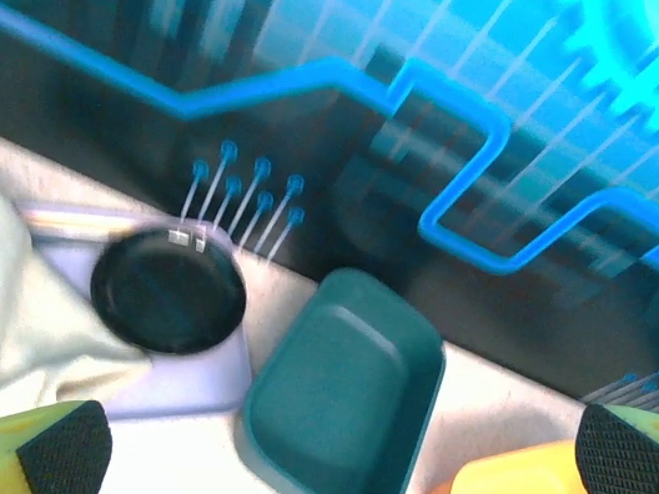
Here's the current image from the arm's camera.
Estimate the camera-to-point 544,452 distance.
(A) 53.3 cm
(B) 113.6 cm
(A)
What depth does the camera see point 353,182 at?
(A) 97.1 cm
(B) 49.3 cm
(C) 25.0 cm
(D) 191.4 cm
(B)
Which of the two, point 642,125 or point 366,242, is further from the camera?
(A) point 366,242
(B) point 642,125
(A)
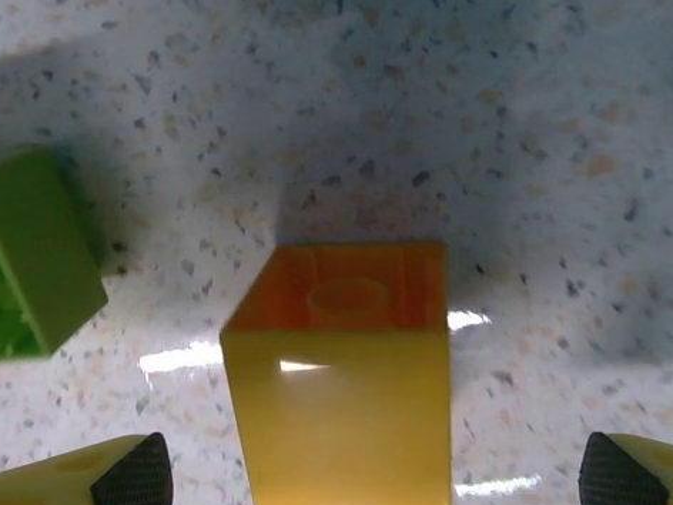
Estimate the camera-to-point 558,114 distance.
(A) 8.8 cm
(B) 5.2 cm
(A)
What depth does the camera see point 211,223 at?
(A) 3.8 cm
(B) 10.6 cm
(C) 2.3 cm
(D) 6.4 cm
(B)
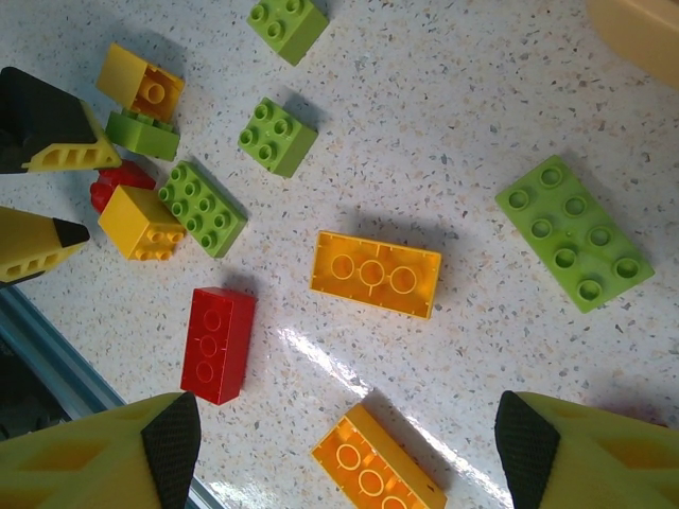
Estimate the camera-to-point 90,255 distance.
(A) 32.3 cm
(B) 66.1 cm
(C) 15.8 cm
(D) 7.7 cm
(A)
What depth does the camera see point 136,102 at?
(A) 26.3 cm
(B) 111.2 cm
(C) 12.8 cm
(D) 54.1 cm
(A)
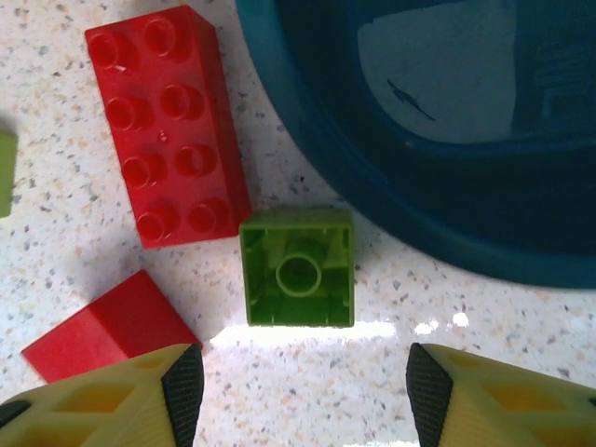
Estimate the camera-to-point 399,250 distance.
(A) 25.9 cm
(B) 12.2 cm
(B)
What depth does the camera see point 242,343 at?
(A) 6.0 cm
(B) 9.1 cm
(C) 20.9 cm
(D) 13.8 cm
(D)
